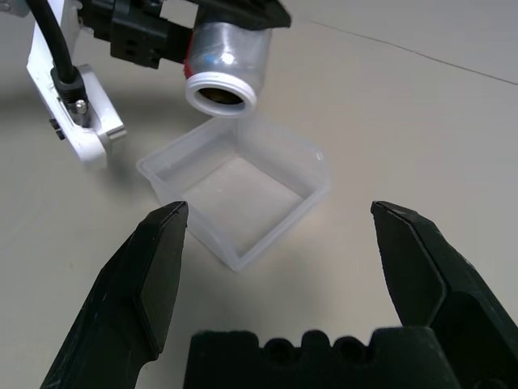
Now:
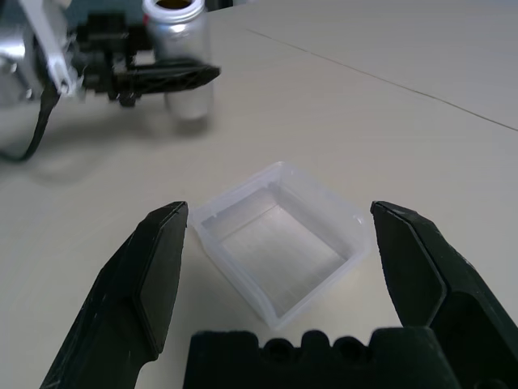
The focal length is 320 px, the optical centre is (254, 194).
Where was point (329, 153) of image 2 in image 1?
[287, 99]
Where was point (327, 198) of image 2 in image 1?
[284, 141]
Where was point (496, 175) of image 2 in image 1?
[449, 108]
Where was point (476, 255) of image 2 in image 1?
[430, 183]
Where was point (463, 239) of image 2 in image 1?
[418, 170]
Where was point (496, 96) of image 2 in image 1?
[450, 34]
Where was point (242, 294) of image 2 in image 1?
[202, 241]
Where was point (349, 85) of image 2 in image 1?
[305, 32]
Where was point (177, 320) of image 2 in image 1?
hidden
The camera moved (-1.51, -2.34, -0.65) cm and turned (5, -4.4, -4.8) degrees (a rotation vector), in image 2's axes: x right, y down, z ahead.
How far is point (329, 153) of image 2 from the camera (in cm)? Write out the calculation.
Same point in image 1: (287, 99)
Lens distortion: small
With the camera's turn undone = (287, 99) rotated by (-5, 4.4, 4.8) degrees = (318, 132)
Shift in y = 132 - 153 = -21 px
Pixels from centre = 132 - 194 = -62 px
Depth = (focal length * move down - pixels from centre * move ahead) / shift = (320 * (-2.34) - (-62) * (-0.65)) / (-21) = (-748.8 - 40.3) / (-21) = -789.1 / (-21) = 37.6 cm
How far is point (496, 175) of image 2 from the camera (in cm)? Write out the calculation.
Same point in image 1: (449, 108)
Lens distortion: small
With the camera's turn undone = (449, 108) rotated by (-5, 4.4, 4.8) degrees = (486, 152)
Shift in y = 152 - 175 = -23 px
Pixels from centre = 152 - 194 = -42 px
Depth = (focal length * move down - pixels from centre * move ahead) / shift = (320 * (-2.34) - (-42) * (-0.65)) / (-23) = (-748.8 - 27.3) / (-23) = -776.1 / (-23) = 33.7 cm
